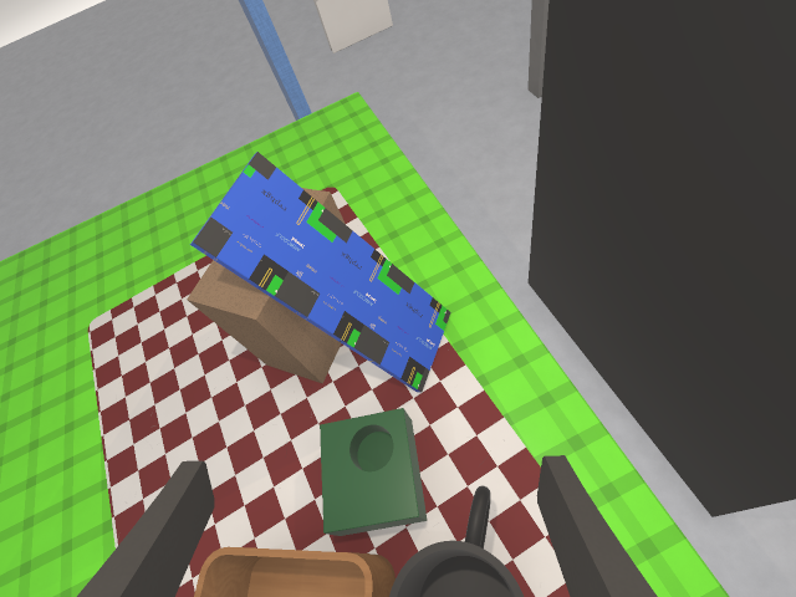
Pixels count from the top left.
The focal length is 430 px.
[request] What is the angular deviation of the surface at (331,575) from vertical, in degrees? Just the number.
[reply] 90
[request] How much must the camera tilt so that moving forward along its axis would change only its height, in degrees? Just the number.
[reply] 33
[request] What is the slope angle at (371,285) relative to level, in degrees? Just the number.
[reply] 56
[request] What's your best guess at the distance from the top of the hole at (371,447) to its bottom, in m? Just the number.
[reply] 0.021
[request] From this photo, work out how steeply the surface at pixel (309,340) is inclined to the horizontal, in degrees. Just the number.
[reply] 90
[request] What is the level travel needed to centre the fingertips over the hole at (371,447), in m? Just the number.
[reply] 0.082
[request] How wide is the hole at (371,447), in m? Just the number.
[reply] 0.035
